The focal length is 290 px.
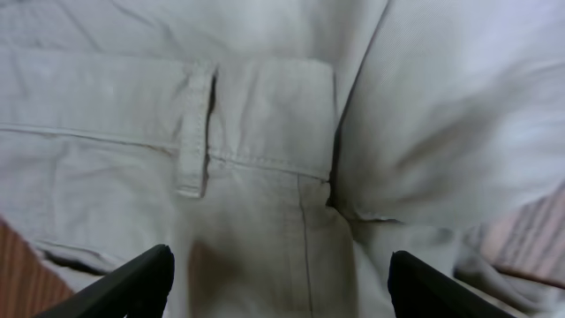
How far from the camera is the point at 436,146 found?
0.397ft

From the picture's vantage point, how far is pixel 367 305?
0.422 ft

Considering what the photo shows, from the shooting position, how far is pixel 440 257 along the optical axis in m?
0.125

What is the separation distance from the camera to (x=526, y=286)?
0.438ft

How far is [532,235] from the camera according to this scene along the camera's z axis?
0.434 feet

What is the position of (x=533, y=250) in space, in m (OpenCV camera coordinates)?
(0.117, 0.042, 0.133)

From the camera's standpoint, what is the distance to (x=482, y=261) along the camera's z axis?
0.444 ft

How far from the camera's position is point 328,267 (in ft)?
0.418

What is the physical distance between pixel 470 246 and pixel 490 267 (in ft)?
0.043

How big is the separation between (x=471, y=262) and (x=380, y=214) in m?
0.052

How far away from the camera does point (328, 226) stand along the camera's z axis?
0.423ft

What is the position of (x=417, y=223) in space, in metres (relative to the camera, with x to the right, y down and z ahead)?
(0.059, 0.028, 0.125)

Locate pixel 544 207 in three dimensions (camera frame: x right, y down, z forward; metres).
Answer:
(0.119, 0.022, 0.129)

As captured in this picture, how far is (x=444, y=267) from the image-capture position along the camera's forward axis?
0.411ft
